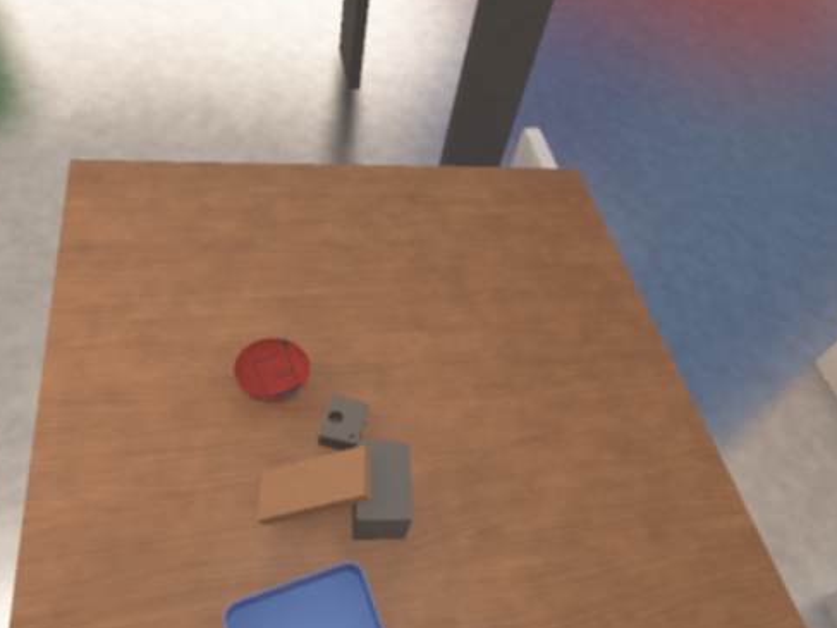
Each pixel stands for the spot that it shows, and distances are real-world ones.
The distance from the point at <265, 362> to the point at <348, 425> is 18.6 cm.
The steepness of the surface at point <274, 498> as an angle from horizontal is 32°.
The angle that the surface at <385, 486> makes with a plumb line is 90°.
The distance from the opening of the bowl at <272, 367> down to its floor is 3.9 cm.
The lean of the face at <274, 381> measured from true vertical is 90°.
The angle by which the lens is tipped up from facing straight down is 40°.
